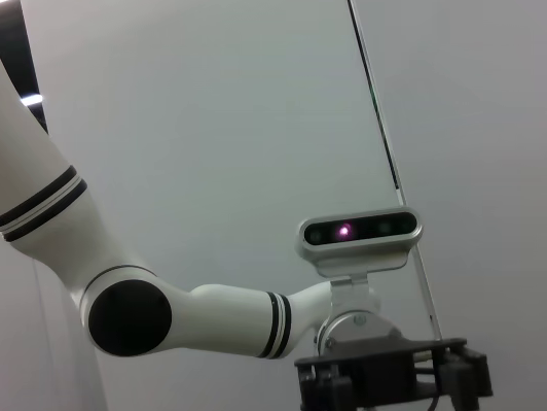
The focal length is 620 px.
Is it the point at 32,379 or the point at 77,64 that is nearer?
the point at 77,64

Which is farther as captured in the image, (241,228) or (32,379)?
(32,379)

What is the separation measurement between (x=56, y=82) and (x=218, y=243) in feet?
0.845

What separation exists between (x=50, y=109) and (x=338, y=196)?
0.334 m

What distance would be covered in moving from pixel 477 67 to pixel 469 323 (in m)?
0.268

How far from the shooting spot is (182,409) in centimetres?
65.2

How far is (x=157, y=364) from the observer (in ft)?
2.168

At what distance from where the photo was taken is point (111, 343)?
1.363 feet

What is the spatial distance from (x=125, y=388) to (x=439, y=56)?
1.586ft

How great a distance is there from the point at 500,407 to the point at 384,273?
6.90 inches

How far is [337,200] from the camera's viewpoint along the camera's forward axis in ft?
2.164

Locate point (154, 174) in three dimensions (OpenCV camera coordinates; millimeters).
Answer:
(-129, -34, 684)

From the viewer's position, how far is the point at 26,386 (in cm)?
87.0

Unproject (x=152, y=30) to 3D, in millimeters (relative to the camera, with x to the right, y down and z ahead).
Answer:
(-134, -194, 706)

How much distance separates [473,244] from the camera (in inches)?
25.20

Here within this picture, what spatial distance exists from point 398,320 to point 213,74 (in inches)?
13.03

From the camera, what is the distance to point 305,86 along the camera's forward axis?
26.63 inches

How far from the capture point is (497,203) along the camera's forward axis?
25.27 inches

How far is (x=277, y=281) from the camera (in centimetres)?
65.5

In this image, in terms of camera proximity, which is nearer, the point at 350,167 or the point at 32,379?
the point at 350,167

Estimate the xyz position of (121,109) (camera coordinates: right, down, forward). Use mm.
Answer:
(-167, -105, 697)
